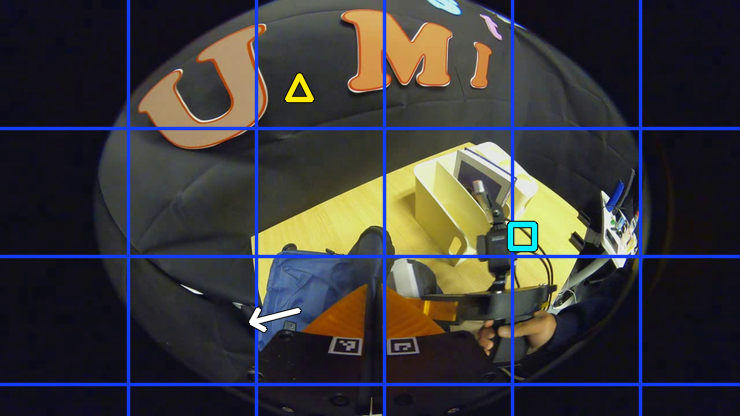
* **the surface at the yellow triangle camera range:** 29.7 cm
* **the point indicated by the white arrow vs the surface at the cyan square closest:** the surface at the cyan square
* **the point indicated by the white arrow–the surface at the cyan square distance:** 119.9 cm
